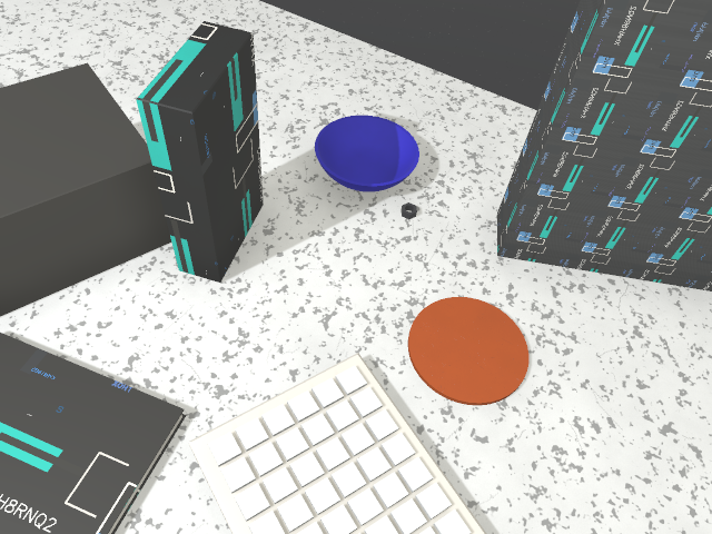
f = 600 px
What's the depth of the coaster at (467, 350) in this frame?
45.3 centimeters.
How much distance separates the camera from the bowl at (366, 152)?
57.9 centimeters.
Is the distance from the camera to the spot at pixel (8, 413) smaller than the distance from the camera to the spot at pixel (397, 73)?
Yes.
